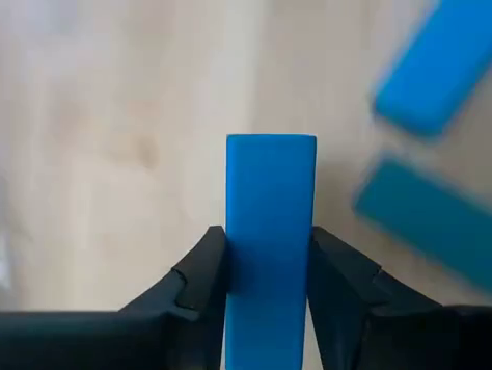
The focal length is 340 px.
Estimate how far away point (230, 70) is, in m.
0.15
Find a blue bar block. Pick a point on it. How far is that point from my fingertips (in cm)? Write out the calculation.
Where the fingertips would meet: pixel (260, 249), depth ≈ 11.0 cm
Blue bar block: pixel (469, 29), depth ≈ 11.1 cm
Ahead = object depth - fingertip depth = 11.1 - 11.0 = 0.1 cm
Right of the fingertips ≈ 7.0 cm
Down from the fingertips ≈ -7.3 cm
Straight-line distance = √(ahead² + right² + down²) = √(0.1² + 7.0² + (-7.3)²) = 10.1 cm
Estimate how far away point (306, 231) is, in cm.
9.6
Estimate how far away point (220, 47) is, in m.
0.16
